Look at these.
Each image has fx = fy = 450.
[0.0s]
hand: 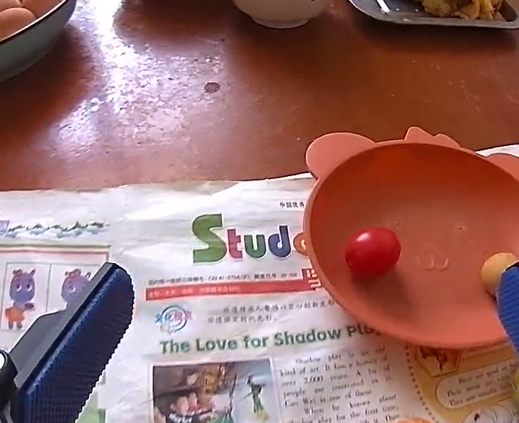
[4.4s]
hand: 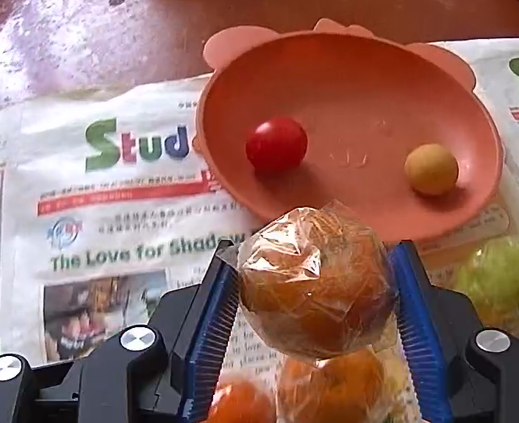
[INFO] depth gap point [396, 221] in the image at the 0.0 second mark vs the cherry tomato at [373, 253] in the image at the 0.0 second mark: 0.038 m
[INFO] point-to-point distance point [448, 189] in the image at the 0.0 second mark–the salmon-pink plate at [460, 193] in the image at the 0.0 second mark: 0.009 m
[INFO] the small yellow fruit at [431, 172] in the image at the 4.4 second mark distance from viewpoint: 0.210 m
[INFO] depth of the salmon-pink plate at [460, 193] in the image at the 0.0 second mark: 0.273 m
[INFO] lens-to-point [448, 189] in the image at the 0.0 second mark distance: 0.275 m
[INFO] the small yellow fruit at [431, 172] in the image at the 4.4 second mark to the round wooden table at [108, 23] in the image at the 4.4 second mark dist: 0.231 m
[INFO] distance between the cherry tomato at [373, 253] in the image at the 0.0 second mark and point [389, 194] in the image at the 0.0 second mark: 0.059 m
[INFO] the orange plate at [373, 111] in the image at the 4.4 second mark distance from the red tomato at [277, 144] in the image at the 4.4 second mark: 0.075 m
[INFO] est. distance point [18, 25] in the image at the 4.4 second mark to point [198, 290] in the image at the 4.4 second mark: 0.285 m
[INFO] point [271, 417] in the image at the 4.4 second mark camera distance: 0.149 m
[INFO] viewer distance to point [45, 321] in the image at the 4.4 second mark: 0.183 m
